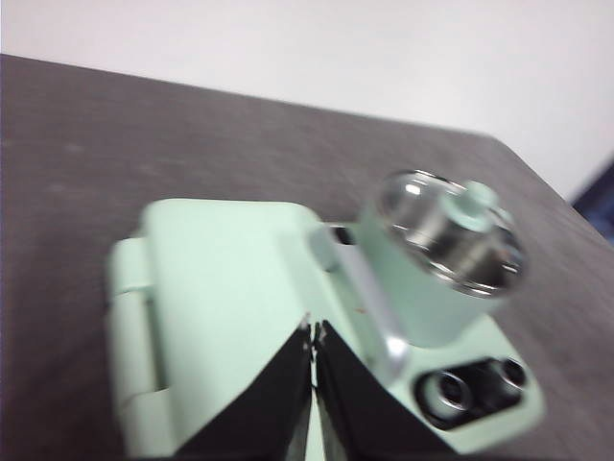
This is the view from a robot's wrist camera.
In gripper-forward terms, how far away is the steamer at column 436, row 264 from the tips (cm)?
Roughly 21.7cm.
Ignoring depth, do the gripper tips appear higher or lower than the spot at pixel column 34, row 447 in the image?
Higher.
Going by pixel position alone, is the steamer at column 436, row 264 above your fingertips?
Yes.
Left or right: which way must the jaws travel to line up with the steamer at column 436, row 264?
Right.
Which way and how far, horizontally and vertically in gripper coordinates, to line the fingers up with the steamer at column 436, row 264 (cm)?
Right by 9.8cm; down by 7.8cm.
